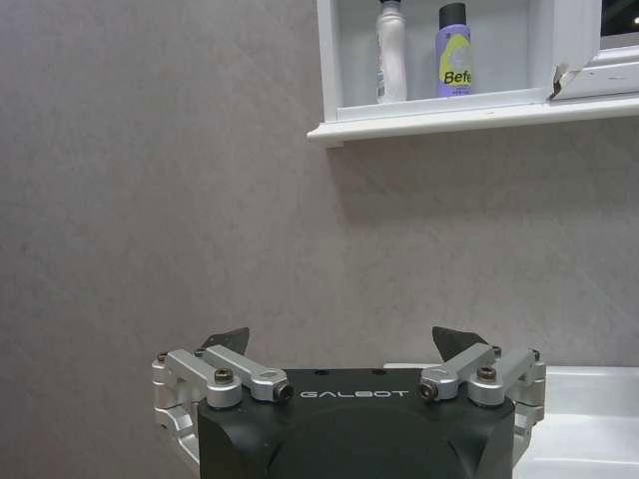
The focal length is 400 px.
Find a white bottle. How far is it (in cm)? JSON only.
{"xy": [391, 51], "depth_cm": 53.1}
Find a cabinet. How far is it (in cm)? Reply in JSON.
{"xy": [439, 120], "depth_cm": 48.4}
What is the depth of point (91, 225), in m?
0.75
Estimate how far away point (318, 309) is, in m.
0.69
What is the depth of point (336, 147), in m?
0.64
